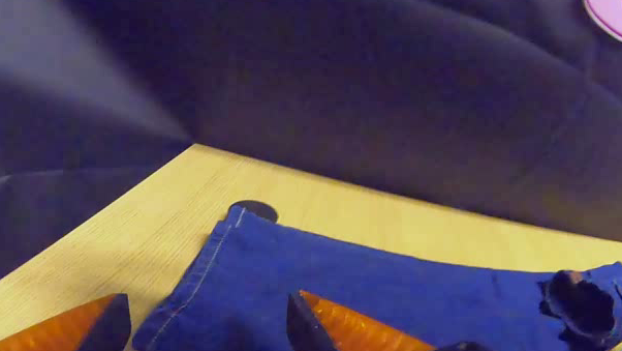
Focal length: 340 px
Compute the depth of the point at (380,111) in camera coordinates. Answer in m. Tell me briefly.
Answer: In this image, the depth of the point at (380,111) is roughly 0.377 m.
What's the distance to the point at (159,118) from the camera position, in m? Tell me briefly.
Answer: The point at (159,118) has a depth from the camera of 0.425 m.
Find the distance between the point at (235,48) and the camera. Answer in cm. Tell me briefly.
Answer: Relative to the camera, the point at (235,48) sits at a depth of 33.7 cm.
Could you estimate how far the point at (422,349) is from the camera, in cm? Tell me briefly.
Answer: In this image, the depth of the point at (422,349) is roughly 10.3 cm.
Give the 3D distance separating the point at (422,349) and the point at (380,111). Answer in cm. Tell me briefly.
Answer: The distance from the point at (422,349) to the point at (380,111) is 31.7 cm.
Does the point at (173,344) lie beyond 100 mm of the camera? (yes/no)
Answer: yes
